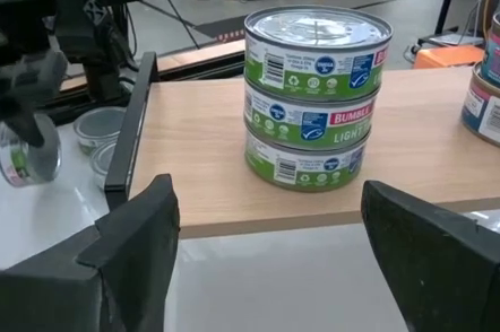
Q: If the robot turns its camera a little to the right, does the silver-lidded tin at pixel [27, 163] move toward the middle of the view?
A: no
Q: If a marble started at the silver-lidded tin at pixel [27, 163] and rolled straight toward the left edge of the photo, would it cross the photo's centre line?
A: no
